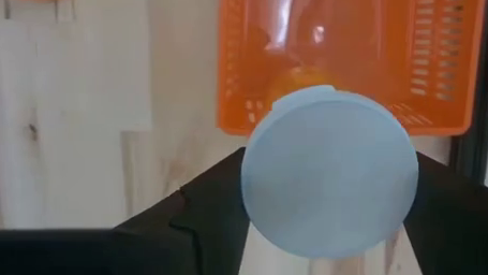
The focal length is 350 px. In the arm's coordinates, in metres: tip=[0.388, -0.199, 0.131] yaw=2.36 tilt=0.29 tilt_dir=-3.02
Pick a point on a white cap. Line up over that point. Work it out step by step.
White cap: at (329, 171)
Spot straight below the gripper: (325, 160)
Error right in the picture ≈ -0.001 m
Error up in the picture ≈ 0.000 m
Picture right, in the arm's axes = (cos(yaw), sin(yaw)) = (cos(2.36), sin(2.36)) = (-0.710, 0.704)
Picture up, in the arm's axes = (-sin(yaw), cos(yaw)) = (-0.704, -0.710)
Move = error right * picture right + error up * picture up = -0.001 * (-0.710, 0.704) + 0.000 * (-0.704, -0.710) = (0.001, -0.001) m
Goal = tip + move = (0.388, -0.199) + (0.001, -0.001) = (0.389, -0.200) m
Distance to move = sqrt(0.001^2 + (-0.001)^2) = 0.001 m
Lined up before moving (within 0.02 m)? 0.001 < 0.02, so yes
